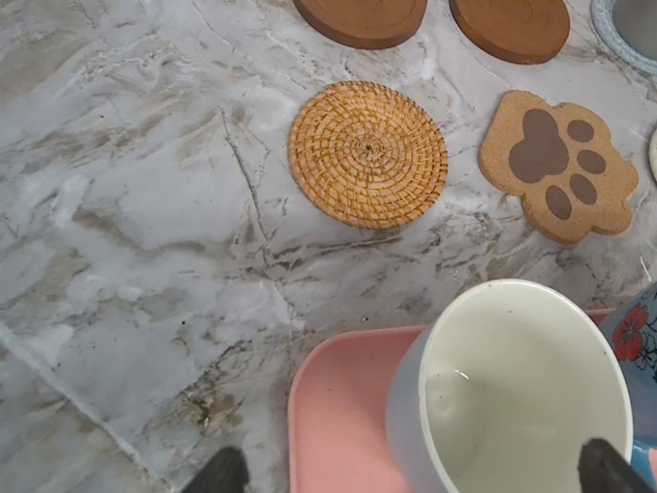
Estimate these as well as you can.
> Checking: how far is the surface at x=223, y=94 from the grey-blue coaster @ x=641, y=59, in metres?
about 0.355 m
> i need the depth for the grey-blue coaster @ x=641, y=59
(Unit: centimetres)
about 37.4 cm
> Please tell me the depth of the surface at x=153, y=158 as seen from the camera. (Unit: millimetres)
about 301 mm
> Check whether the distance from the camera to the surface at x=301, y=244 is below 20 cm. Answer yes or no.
no
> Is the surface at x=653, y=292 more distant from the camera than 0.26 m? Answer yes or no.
no
